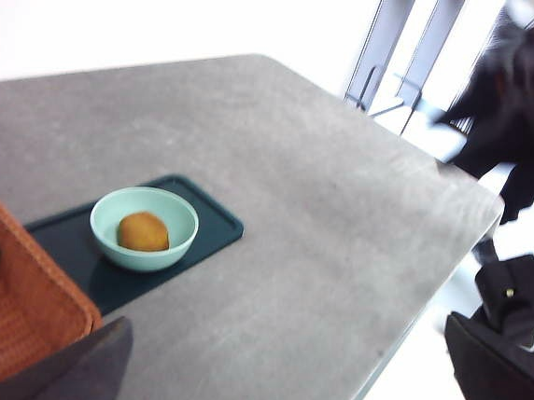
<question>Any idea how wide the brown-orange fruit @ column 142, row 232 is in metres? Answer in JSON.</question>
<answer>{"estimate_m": 0.056}</answer>
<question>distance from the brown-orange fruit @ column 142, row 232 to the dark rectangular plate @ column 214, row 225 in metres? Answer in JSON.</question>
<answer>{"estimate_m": 0.132}</answer>
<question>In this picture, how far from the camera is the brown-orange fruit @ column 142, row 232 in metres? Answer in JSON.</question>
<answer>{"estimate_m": 0.504}</answer>
